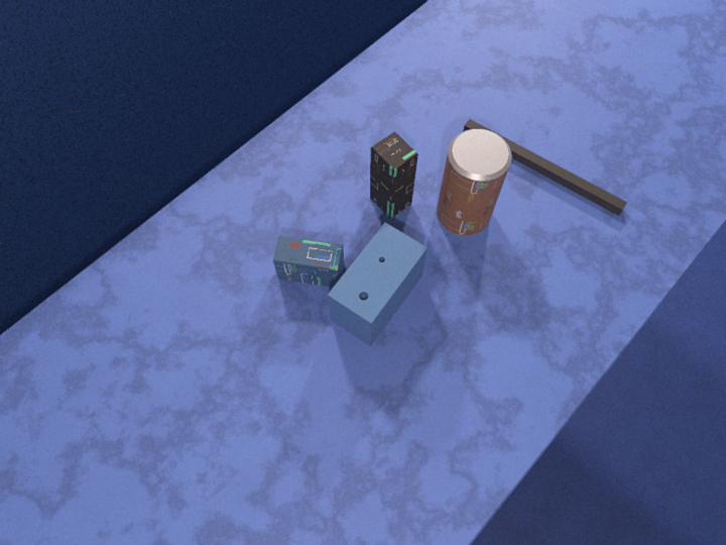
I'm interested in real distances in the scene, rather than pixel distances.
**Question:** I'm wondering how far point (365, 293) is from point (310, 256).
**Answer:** 0.08m

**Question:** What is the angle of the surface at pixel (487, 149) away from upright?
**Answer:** 90°

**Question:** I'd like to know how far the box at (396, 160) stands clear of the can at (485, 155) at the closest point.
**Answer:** 0.03m

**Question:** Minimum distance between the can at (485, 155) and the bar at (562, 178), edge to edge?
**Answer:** 0.07m

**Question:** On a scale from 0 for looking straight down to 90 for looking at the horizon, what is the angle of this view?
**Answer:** 26°

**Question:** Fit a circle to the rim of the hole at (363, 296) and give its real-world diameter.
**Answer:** 0.01m

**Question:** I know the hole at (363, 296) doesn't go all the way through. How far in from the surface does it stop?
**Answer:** 0.01m

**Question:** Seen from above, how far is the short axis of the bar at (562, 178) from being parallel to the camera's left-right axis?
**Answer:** 54°

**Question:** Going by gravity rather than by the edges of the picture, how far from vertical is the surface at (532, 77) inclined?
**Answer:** 90°

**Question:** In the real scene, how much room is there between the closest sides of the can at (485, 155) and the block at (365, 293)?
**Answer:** 0.07m

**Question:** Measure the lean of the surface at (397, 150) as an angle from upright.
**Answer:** 90°

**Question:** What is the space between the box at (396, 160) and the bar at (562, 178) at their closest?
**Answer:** 0.12m

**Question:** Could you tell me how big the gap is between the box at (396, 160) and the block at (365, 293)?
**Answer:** 0.05m

